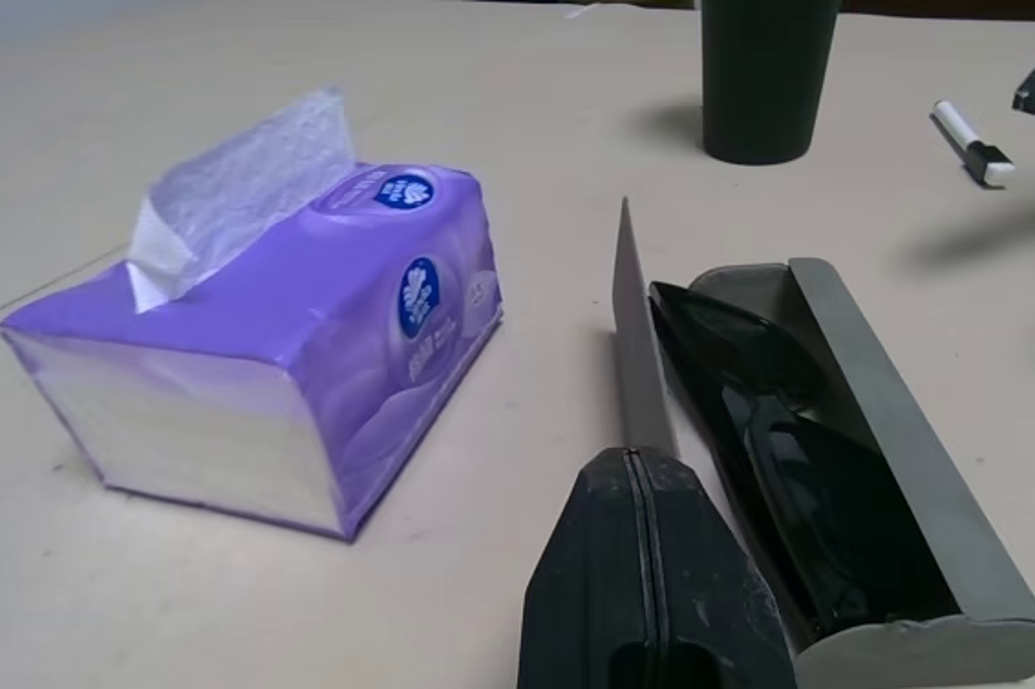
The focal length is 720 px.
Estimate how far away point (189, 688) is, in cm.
17.5
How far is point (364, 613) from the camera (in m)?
0.189
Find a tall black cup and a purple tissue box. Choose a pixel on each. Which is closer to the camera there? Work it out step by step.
Tall black cup: at (767, 35), depth ~ 35.0 cm
Purple tissue box: at (275, 395), depth ~ 17.6 cm
Comparison: 17.6 < 35.0
Answer: purple tissue box
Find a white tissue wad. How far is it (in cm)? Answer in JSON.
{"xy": [214, 203], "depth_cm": 20.7}
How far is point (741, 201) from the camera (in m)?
0.364
